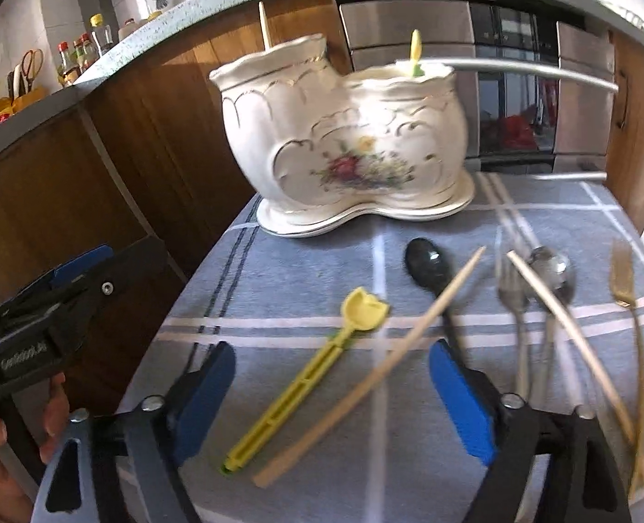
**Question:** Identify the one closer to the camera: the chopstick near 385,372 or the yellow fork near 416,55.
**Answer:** The chopstick.

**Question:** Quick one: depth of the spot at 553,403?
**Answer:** Approx. 97 mm.

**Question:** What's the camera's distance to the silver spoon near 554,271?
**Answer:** Approx. 142 mm.

